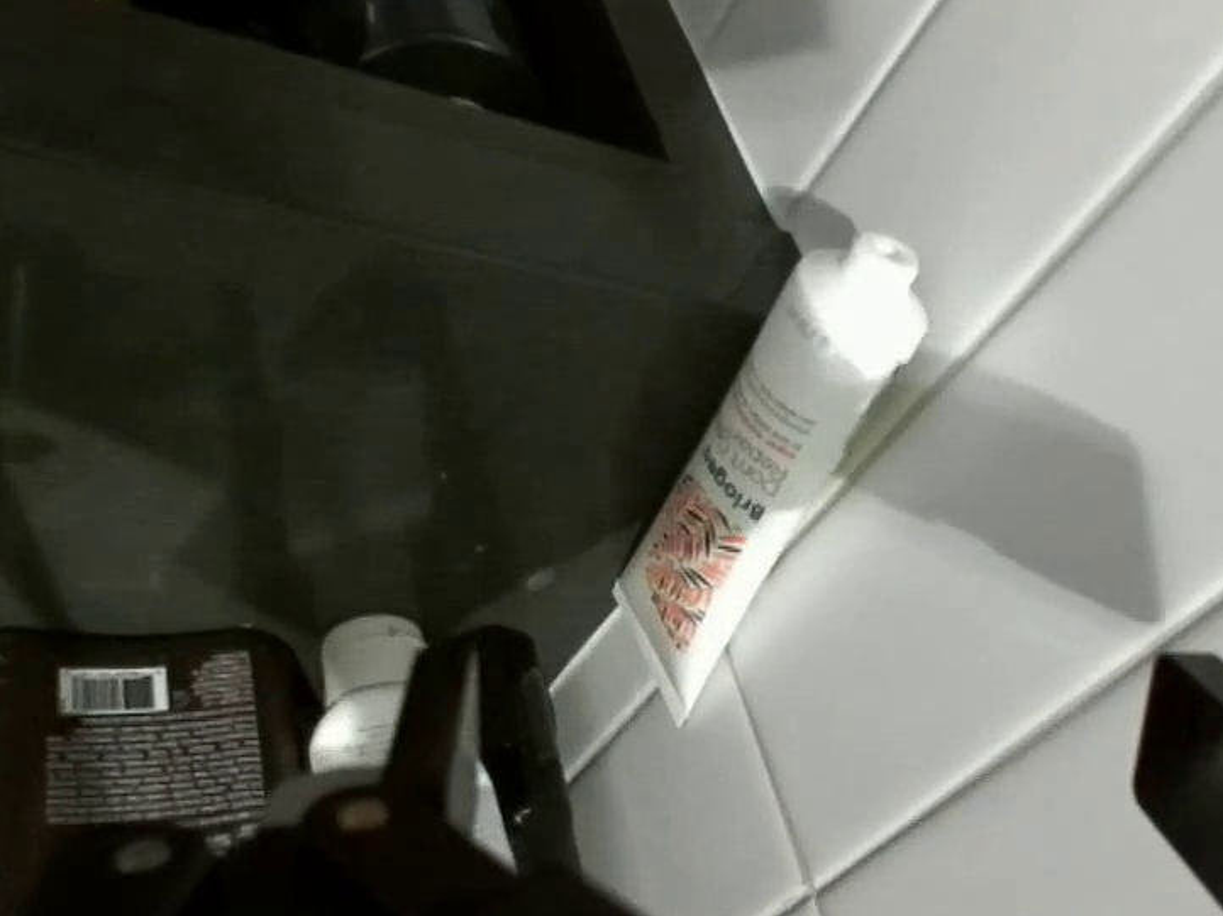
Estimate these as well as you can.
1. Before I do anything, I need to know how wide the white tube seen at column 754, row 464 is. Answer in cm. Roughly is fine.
3 cm.
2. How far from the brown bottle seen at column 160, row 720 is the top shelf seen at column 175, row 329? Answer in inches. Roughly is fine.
4 in.
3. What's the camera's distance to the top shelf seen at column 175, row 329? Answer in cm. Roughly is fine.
24 cm.
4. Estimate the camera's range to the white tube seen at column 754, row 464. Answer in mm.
267 mm.
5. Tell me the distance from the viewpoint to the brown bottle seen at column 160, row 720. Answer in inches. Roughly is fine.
12 in.
